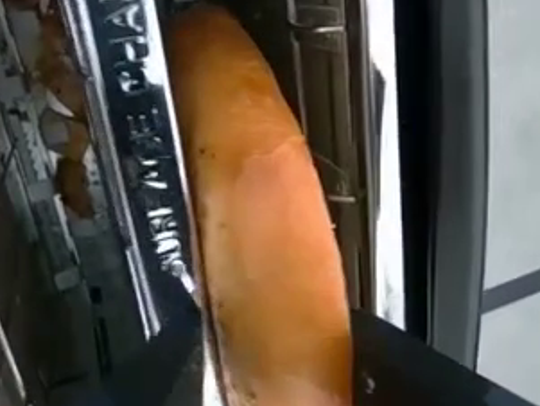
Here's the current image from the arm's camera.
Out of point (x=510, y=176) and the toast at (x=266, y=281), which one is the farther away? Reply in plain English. I think point (x=510, y=176).
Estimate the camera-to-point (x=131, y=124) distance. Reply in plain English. 9.8 cm from the camera.
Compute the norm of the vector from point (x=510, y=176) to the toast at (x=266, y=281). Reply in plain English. Estimated: 135.6 cm.
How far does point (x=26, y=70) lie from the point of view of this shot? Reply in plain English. Estimated at 22.4 cm.
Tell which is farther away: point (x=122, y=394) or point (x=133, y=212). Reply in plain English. I think point (x=133, y=212).
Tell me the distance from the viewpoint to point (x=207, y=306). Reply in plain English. The depth is 10.8 cm.
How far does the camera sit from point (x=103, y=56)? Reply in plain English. Roughly 9.2 cm.
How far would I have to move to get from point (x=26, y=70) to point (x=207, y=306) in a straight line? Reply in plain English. My estimate is 16.0 cm.
